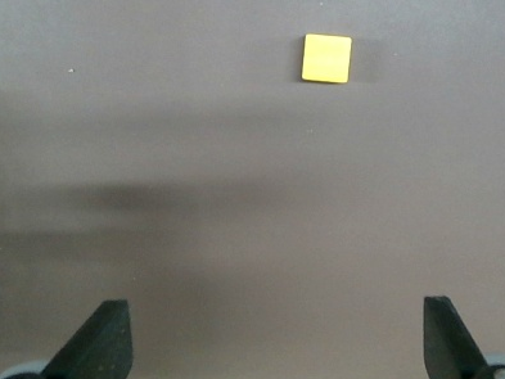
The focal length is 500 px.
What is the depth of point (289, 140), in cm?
60.5
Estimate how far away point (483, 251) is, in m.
0.622
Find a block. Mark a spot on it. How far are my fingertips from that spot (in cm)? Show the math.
Where the fingertips would meet: pixel (277, 306), depth ~ 16.4 cm
Block: pixel (325, 64), depth ~ 54.5 cm
Ahead = object depth - fingertip depth = 54.5 - 16.4 = 38.1 cm
Right of the fingertips ~ 2.8 cm
Down from the fingertips ~ -12.6 cm
Distance = sqrt(ahead**2 + right**2 + down**2) = sqrt(38.1**2 + 2.8**2 + (-12.6)**2) = 40.2 cm
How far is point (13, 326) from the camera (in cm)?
65.4
